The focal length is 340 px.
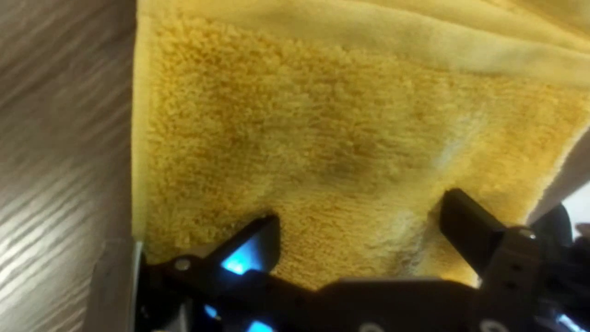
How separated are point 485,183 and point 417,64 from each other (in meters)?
0.072

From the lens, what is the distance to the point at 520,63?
136 millimetres

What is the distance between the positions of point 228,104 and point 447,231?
114 mm

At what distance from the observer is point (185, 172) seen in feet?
0.417

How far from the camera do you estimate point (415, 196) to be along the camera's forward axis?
6.12 inches

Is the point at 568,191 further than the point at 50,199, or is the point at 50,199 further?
the point at 568,191

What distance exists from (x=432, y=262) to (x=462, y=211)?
0.045 metres

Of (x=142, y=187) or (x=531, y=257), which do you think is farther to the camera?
(x=142, y=187)

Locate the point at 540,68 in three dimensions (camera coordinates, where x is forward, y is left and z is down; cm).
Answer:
(13.9, -10.1, -4.0)

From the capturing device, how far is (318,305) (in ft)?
0.251

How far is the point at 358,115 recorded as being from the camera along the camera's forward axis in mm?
131

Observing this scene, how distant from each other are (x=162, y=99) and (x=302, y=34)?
0.052 meters

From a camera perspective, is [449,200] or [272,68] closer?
[272,68]

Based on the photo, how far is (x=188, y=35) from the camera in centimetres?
10.7

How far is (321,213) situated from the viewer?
14.9cm

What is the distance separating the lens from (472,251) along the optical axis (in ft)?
0.446

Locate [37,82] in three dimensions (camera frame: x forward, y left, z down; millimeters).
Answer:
(100, 76, -25)
